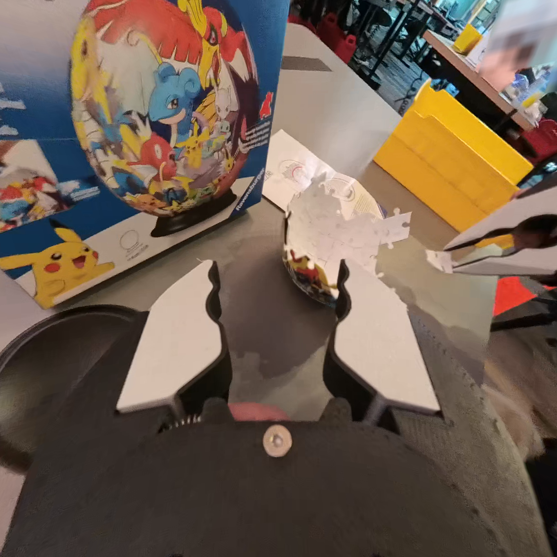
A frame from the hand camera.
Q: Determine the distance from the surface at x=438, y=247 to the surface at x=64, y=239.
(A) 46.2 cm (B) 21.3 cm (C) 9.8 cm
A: (A)
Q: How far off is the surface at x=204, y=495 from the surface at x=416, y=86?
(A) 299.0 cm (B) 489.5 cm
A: (B)
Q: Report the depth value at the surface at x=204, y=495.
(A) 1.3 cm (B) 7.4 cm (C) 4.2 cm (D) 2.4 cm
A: (C)
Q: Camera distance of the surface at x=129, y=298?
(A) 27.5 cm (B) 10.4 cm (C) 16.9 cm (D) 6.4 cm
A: (C)
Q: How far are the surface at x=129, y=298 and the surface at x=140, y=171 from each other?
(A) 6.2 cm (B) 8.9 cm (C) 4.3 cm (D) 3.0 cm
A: (B)
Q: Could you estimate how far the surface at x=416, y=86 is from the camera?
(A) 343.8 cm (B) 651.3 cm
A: (A)
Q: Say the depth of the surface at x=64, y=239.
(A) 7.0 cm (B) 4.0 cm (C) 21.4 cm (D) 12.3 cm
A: (D)
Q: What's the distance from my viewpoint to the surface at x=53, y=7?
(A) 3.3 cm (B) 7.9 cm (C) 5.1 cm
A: (B)
